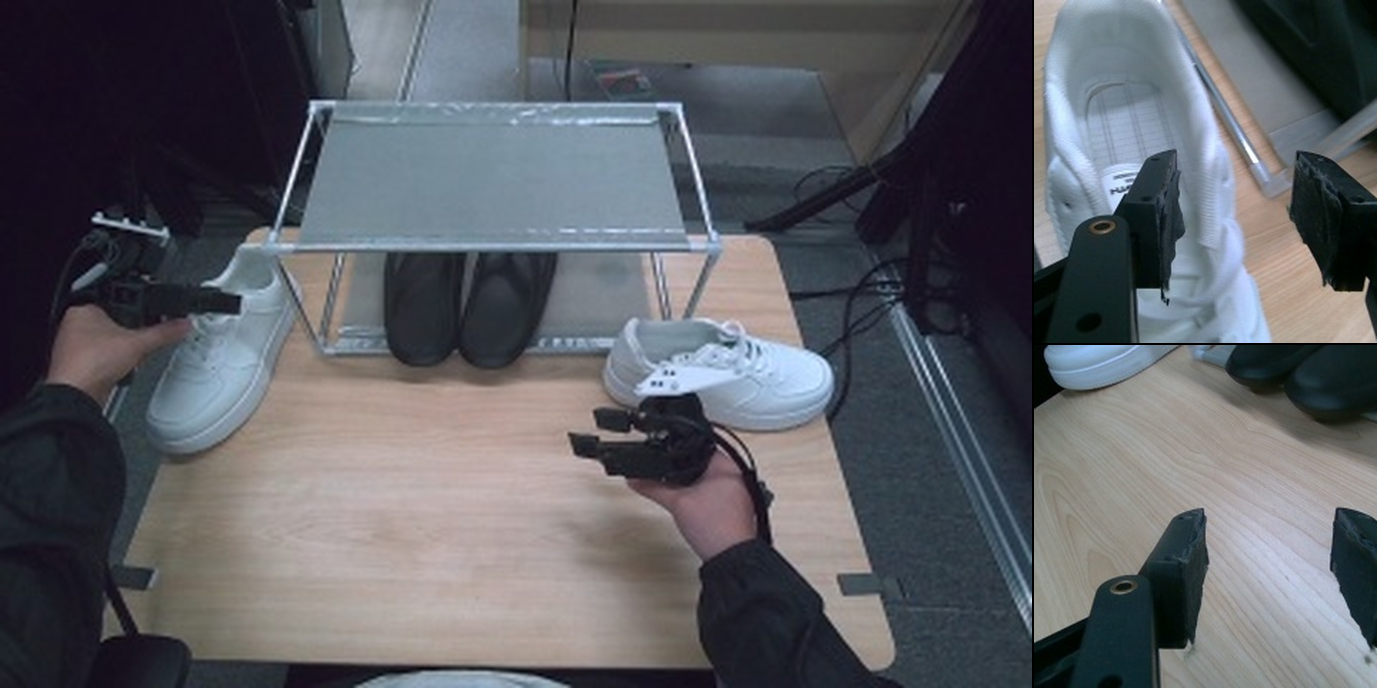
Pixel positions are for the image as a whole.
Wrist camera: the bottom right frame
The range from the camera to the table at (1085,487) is 13.0 inches.
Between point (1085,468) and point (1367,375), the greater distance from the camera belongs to point (1085,468).
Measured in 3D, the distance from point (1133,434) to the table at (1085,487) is 3.1 inches.
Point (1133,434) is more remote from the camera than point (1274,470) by 4.1 inches.
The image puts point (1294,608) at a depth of 7.2 inches.
